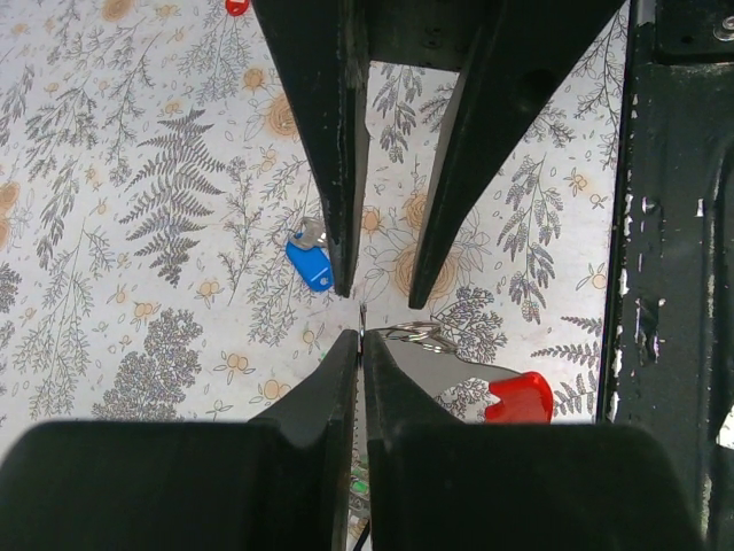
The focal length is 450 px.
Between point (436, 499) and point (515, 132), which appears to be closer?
point (436, 499)

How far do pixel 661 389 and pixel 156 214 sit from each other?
1.218 feet

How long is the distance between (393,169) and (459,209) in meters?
0.207

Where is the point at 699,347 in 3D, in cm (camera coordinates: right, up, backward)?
(17.5, -3.5, -23.4)

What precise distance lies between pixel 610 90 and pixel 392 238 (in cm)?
16.9

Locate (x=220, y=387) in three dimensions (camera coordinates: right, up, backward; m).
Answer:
(-0.103, -0.073, -0.307)

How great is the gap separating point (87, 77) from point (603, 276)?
1.607 ft

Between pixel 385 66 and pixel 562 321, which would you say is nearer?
pixel 562 321

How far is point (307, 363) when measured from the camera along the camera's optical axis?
294 millimetres

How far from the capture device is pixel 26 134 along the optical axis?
0.437 meters

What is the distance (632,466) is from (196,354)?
0.323 meters

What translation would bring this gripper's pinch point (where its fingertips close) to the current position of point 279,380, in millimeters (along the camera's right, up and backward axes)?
(-56, -47, -147)

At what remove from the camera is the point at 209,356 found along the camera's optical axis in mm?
316

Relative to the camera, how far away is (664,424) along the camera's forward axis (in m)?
0.230

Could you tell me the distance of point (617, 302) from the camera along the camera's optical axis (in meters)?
0.251

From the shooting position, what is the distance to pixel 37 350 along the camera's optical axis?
14.25 inches

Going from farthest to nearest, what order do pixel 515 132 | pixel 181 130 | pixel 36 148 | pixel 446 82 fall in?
pixel 36 148 → pixel 181 130 → pixel 446 82 → pixel 515 132

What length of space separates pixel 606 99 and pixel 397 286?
180 millimetres

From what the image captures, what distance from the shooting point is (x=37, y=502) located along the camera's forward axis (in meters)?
0.030

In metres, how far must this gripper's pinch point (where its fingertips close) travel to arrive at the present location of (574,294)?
0.165

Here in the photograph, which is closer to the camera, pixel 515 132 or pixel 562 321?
pixel 515 132

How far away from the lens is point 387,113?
0.326 metres

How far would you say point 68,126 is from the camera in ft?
1.386

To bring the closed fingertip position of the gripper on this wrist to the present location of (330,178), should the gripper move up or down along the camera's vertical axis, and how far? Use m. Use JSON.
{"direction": "up", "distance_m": 0.044}

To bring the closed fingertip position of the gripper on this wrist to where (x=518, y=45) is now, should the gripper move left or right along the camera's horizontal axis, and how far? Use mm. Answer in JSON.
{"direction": "right", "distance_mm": 32}

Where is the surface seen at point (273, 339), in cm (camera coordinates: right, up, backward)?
(-6.6, -3.9, -30.5)

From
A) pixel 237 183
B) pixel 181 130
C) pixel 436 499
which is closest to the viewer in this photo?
pixel 436 499
